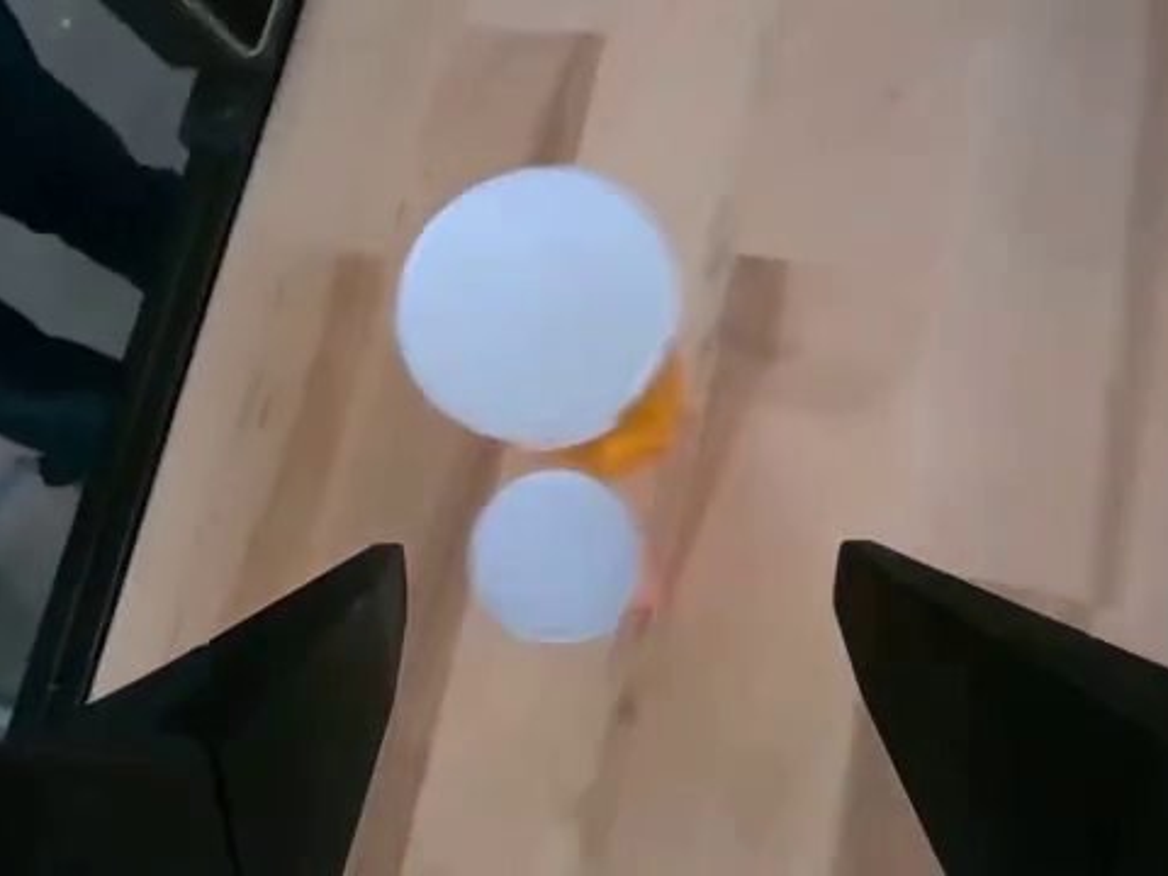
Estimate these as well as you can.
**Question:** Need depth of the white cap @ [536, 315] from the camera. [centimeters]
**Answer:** 11.5 cm or so.

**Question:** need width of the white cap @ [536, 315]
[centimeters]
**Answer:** That'd be about 4.1 cm.

